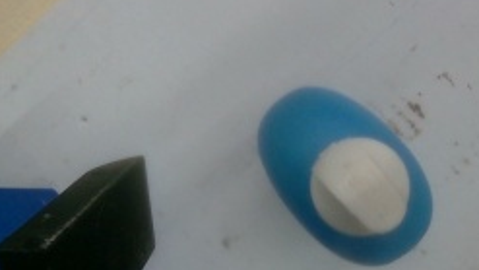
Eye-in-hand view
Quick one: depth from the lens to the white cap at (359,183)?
Depth: 13.0 centimeters.
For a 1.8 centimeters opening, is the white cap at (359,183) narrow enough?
Nope
